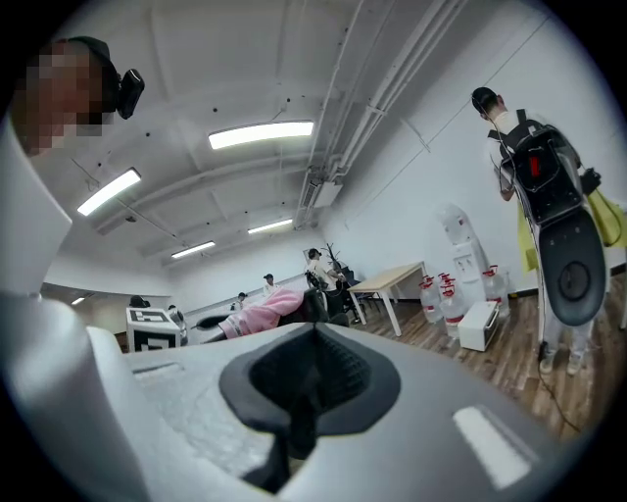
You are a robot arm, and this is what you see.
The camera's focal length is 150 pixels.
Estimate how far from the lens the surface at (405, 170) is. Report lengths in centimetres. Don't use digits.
one hundred ninety-four centimetres
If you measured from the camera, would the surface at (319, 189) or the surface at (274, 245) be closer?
the surface at (319, 189)
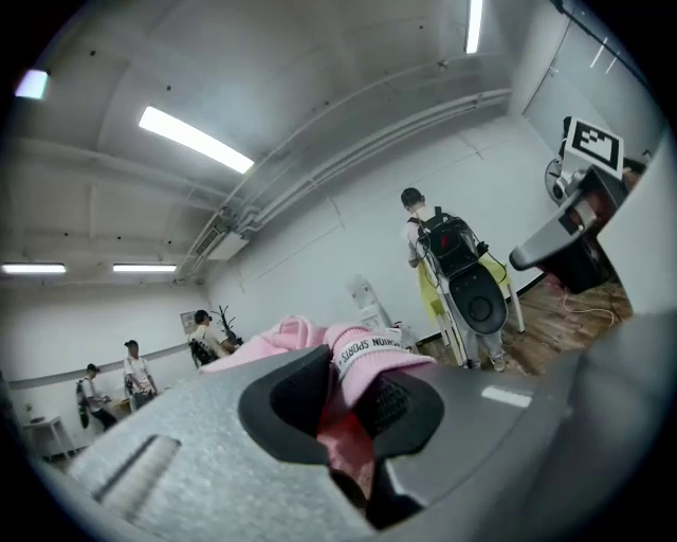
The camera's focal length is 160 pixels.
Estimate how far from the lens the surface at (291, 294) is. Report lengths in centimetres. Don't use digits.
two hundred eighty-seven centimetres
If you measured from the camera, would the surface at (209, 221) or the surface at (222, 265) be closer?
the surface at (209, 221)
